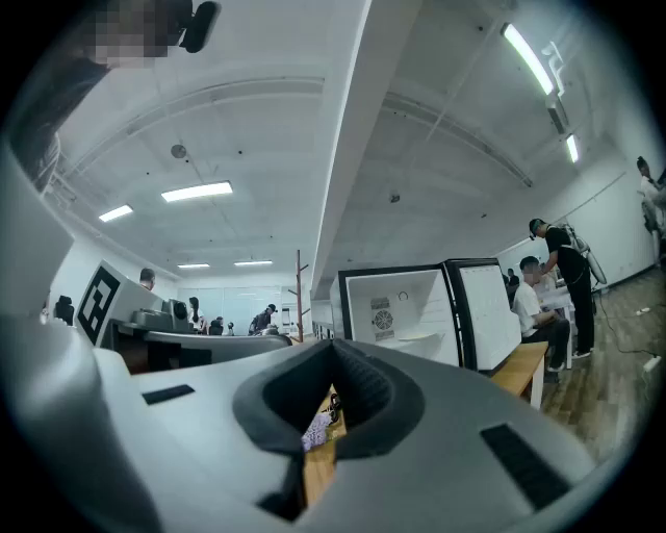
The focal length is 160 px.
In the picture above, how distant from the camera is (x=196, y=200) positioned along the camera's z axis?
2441mm

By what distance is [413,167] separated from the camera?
2.307 m

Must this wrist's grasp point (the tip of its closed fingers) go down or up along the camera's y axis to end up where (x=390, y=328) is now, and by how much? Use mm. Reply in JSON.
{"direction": "down", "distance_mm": 222}

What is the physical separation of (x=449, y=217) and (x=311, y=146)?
378.9 centimetres

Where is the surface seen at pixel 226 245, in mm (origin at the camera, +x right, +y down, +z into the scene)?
(-3083, -562, 4026)

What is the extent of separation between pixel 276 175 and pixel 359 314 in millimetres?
2748

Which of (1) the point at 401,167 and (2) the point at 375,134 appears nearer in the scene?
(2) the point at 375,134

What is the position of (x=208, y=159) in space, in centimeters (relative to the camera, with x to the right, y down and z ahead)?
(-201.4, -170.0, 186.5)

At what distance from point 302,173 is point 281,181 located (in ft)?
1.381

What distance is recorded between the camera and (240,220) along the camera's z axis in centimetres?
327.8

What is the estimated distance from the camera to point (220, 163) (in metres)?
2.001

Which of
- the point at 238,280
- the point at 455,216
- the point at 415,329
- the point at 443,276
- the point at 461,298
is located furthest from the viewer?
the point at 238,280

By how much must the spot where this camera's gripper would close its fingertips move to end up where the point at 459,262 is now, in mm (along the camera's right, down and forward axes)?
(469, -59, 378)

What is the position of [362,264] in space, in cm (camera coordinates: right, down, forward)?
(101.3, 1.3, 529.6)

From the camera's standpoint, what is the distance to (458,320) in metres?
0.448

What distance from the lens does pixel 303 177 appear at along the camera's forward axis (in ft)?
8.332

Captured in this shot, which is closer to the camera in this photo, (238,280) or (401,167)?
(401,167)

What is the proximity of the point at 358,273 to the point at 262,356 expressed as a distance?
0.430 metres

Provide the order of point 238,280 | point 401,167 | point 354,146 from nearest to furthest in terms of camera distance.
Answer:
point 354,146 → point 401,167 → point 238,280

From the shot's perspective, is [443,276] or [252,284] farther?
[252,284]

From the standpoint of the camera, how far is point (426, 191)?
9.252 ft

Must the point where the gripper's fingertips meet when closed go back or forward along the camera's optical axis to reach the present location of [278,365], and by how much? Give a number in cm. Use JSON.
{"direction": "back", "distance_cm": 4.1}

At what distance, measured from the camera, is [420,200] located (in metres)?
3.079

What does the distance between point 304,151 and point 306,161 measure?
0.620 ft

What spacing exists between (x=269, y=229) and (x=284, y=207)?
2.884 ft

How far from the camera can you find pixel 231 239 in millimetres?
3845

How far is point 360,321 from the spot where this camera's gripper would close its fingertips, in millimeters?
567
